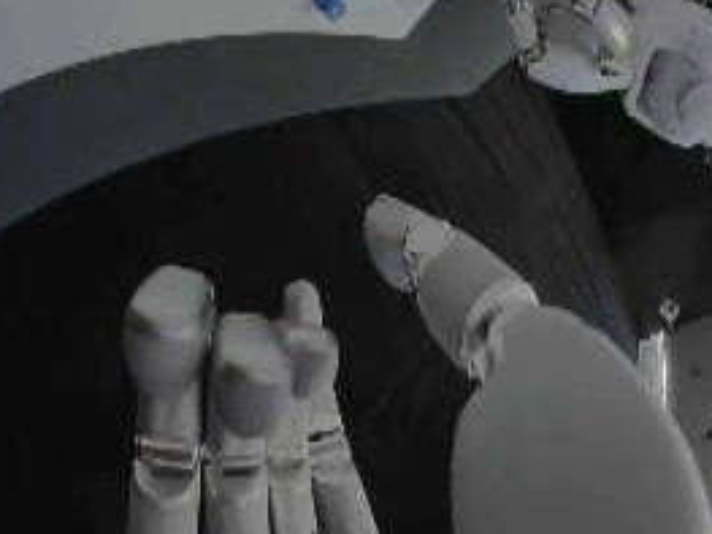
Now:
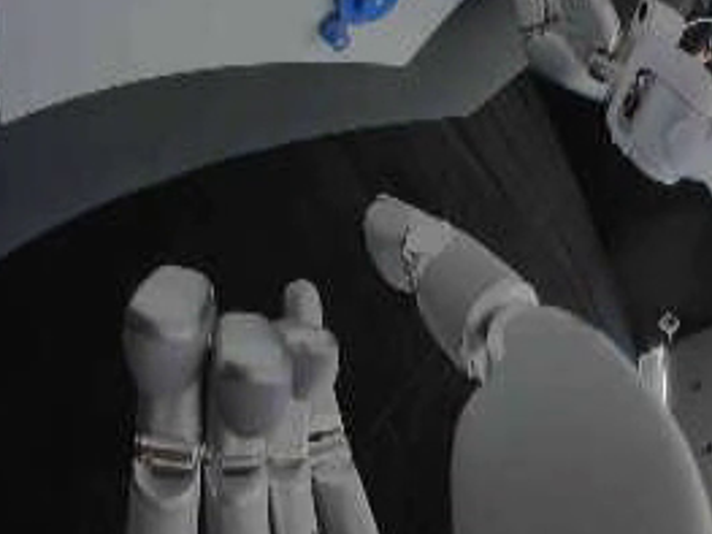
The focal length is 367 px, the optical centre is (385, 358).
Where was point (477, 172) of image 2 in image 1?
[477, 154]
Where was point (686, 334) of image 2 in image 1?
[686, 321]
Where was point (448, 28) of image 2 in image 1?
[446, 2]
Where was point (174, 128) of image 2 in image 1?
[167, 101]
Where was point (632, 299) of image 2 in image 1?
[632, 285]
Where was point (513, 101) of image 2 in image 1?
[512, 82]
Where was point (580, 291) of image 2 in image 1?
[581, 275]
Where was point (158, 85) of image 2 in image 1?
[150, 55]
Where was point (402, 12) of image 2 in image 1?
out of view
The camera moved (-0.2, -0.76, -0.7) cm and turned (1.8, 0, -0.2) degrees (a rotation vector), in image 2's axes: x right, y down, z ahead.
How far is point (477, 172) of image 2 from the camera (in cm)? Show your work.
In image 1: (477, 154)
Lens distortion: too large to triangulate
Depth by eye ≈ 141.7 cm
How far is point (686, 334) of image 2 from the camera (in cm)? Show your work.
In image 1: (686, 321)
Lens distortion: too large to triangulate
Depth by eye ≈ 288.0 cm
